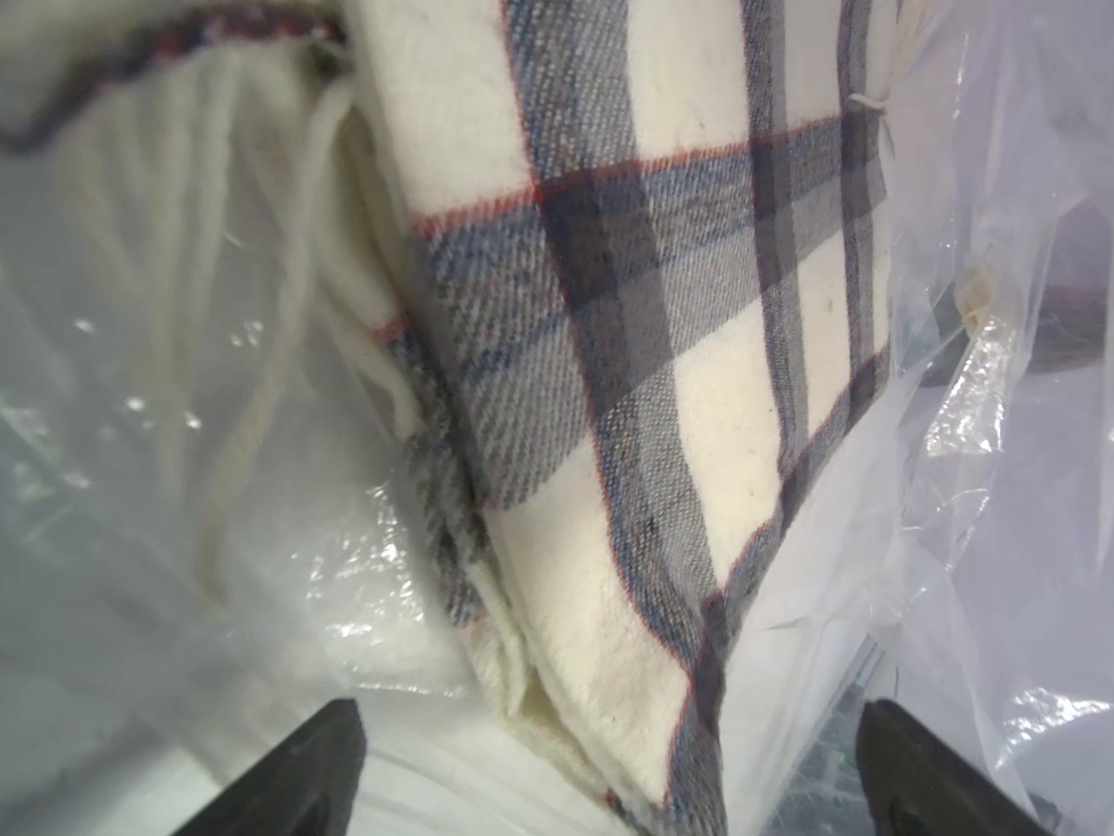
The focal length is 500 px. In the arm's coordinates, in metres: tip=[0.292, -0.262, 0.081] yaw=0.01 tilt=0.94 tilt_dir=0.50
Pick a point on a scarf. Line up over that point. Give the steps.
Scarf: pixel (650, 349)
Going straight down, the gripper lands at: (461, 642)
Offset right in the picture ≈ 0.057 m
Offset up in the picture ≈ 0.072 m
Picture right, in the arm's axes = (cos(yaw), sin(yaw)) = (cos(0.01), sin(0.01)) = (1.000, 0.010)
Picture up, in the arm's axes = (-sin(yaw), cos(yaw)) = (-0.010, 1.000)
Move = offset right × picture right + offset up × picture up = 0.057 × (1.000, 0.010) + 0.072 × (-0.010, 1.000) = (0.056, 0.073) m
New position = tip + move = (0.292, -0.262) + (0.056, 0.073) = (0.348, -0.189) m
Distance to move = √(0.056² + 0.073²) = 0.092 m
Already lined up (within 0.02 m)? 0.092 ≥ 0.02, so no
